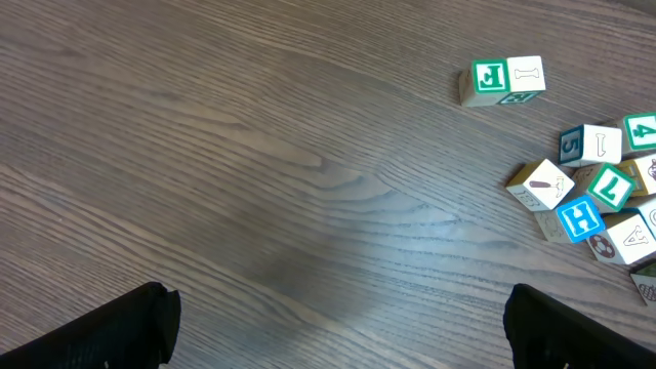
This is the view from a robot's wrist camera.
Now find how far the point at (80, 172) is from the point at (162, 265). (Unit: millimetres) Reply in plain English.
approx 118 millimeters
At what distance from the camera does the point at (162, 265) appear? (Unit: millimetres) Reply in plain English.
That's 291 millimeters.
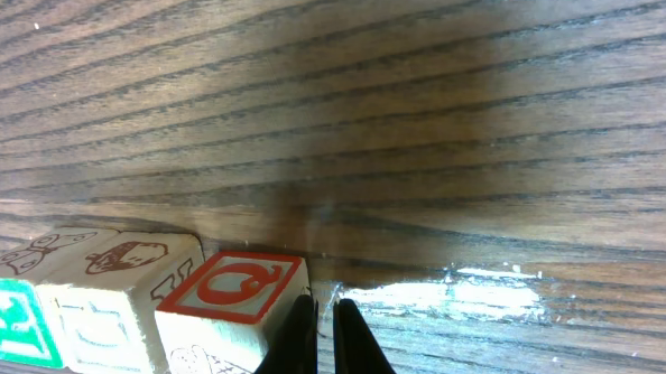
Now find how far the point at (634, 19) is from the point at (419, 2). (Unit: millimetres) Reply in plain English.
approx 41 millimeters
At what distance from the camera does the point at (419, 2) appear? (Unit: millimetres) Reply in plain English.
That's 77 millimeters.
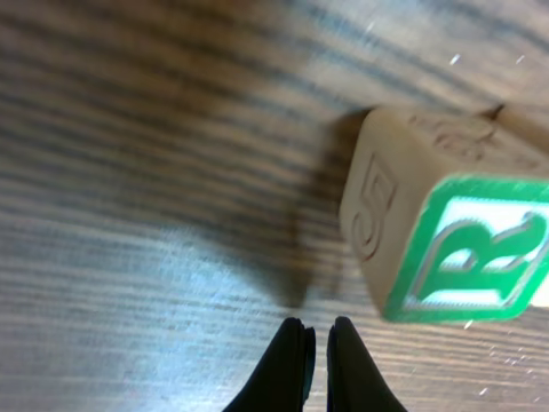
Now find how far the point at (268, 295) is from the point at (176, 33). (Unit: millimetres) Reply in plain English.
approx 66 millimeters
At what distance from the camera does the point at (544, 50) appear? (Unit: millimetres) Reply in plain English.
That's 70 millimeters.
